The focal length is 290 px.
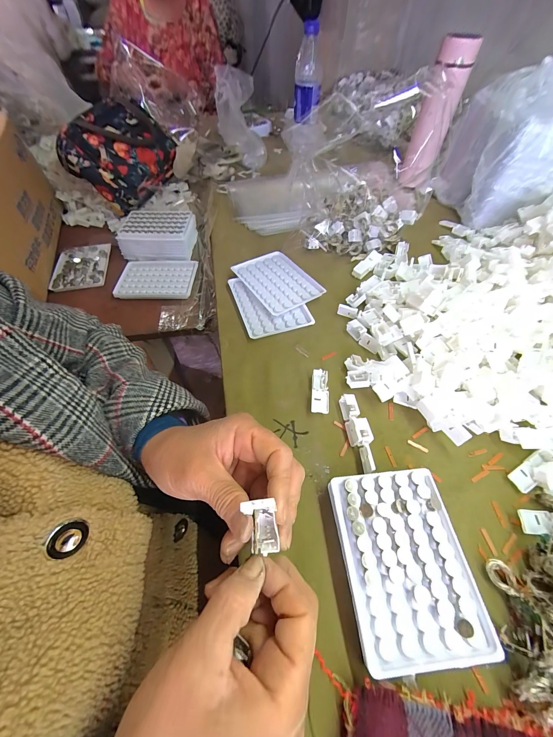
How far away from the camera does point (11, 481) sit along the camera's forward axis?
171mm

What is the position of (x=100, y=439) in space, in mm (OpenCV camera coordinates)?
(-136, 55, 222)

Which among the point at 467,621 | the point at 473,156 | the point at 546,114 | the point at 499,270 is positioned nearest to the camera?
the point at 467,621

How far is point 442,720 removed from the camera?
0.185 metres

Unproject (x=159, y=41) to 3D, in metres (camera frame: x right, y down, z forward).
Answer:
(-0.452, -1.263, 1.106)

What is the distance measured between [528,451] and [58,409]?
0.424 metres

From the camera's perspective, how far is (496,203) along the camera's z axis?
49.6 centimetres

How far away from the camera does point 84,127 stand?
56.6cm

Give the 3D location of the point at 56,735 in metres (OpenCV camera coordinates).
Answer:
(-0.109, 0.181, 0.141)

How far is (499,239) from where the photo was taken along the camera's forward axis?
47.5 centimetres

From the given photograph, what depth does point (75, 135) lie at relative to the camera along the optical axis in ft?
1.797

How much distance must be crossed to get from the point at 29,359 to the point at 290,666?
9.46 inches

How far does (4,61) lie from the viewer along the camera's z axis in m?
0.623

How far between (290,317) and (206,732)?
1.212 ft

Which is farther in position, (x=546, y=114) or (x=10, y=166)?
(x=10, y=166)

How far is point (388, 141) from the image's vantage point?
740 mm

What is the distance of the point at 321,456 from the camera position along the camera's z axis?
29.9 centimetres

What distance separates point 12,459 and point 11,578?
63 mm

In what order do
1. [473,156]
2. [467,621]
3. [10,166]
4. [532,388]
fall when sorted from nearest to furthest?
[467,621]
[532,388]
[10,166]
[473,156]

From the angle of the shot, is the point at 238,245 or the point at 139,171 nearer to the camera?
the point at 238,245

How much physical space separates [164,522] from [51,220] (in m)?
0.631

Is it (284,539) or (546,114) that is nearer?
(284,539)

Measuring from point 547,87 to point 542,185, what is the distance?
0.438ft
